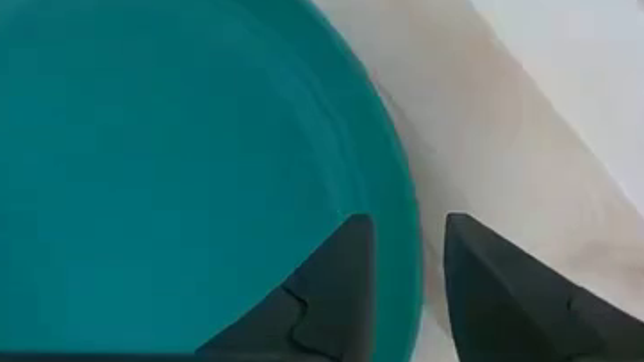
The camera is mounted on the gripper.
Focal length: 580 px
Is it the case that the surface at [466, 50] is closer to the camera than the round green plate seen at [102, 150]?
Yes.

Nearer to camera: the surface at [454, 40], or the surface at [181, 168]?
The surface at [454, 40].

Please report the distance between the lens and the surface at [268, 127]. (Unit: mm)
223 mm.

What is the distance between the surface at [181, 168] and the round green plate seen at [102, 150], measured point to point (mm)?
34 mm.

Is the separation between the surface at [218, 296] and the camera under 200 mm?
No.

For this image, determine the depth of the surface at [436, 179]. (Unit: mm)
219 mm.

